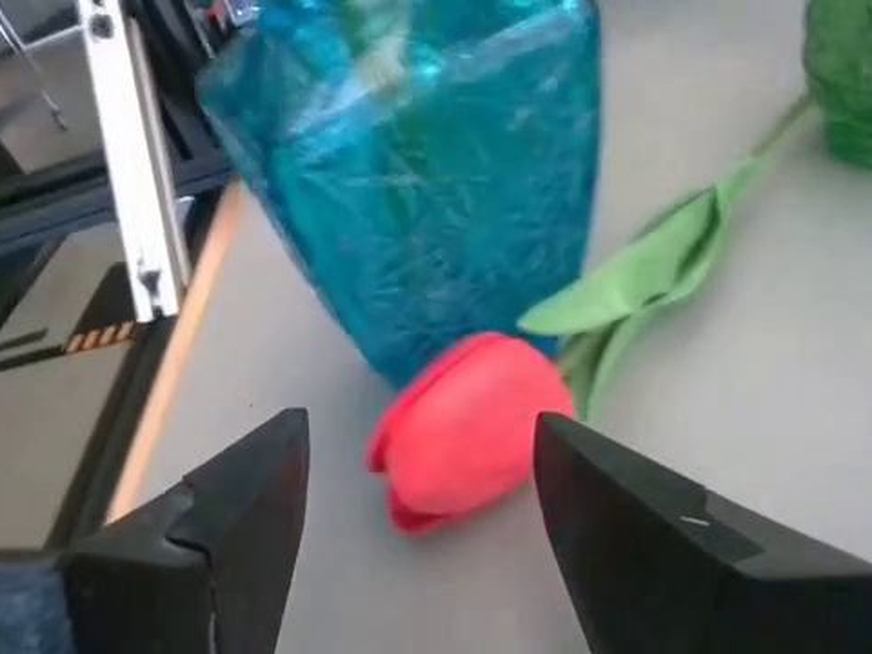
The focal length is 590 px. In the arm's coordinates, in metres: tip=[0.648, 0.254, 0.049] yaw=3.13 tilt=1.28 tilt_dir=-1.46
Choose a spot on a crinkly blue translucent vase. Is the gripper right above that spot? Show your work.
Crinkly blue translucent vase: pixel (413, 173)
Where the gripper would land: (445, 464)
Gap right in the picture ≈ 0.012 m (as if seen from straight overhead; perspective puts the point's pixel left of the landing spot)
Gap up in the picture ≈ 0.025 m
Picture right, in the arm's axes = (cos(yaw), sin(yaw)) = (cos(3.13), sin(3.13)) = (-1.000, 0.012)
Picture up, in the arm's axes = (-sin(yaw), cos(yaw)) = (-0.012, -1.000)
Move = gap right × picture right + gap up × picture up = 0.012 × (-1.000, 0.012) + 0.025 × (-0.012, -1.000) = (-0.012, -0.025) m
Goal = tip + move = (0.648, 0.254) + (-0.012, -0.025) = (0.636, 0.229) m
Distance to move = √((-0.012)² + (-0.025)²) = 0.028 m
Lined up (within 0.02 m)? 0.028 ≥ 0.02, so no
